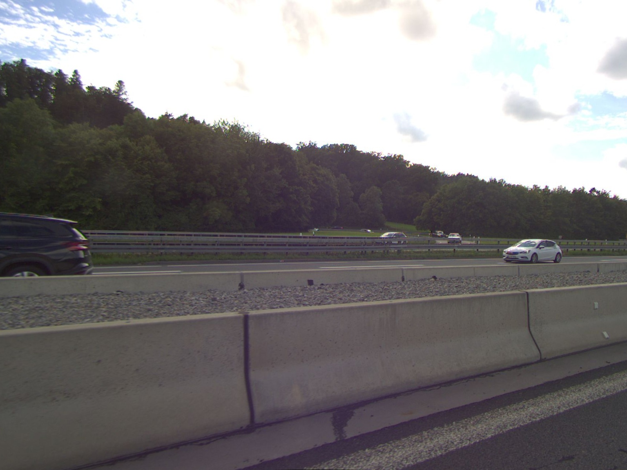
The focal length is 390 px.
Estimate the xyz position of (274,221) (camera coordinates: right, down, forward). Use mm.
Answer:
(-6123, -1936, 60290)

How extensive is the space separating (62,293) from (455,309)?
466 centimetres

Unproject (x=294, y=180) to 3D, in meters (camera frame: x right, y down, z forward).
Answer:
(-3.00, -8.44, 62.27)

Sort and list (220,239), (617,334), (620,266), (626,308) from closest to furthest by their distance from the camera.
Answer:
(617,334), (626,308), (620,266), (220,239)

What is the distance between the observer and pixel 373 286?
6084 millimetres

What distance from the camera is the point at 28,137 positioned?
140 feet

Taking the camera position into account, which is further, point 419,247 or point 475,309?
point 419,247

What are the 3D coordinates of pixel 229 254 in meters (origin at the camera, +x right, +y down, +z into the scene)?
(-4.20, 0.95, 19.51)

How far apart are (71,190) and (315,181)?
139ft

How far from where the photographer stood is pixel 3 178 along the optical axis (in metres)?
39.8

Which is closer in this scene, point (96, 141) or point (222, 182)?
point (96, 141)

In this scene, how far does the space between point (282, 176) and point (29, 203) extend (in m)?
32.3

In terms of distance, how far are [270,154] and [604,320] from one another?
181 feet

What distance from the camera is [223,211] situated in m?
48.6

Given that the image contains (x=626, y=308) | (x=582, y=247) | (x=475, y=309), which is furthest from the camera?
(x=582, y=247)

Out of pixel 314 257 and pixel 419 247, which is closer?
pixel 314 257

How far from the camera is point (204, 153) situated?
46868 mm

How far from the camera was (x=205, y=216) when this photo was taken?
158 ft

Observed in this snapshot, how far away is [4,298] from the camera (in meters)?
4.20

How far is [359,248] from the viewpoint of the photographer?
80.5 feet

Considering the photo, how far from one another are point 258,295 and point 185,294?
0.91 m

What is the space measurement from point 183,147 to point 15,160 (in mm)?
16636

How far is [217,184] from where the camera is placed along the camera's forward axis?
48761mm
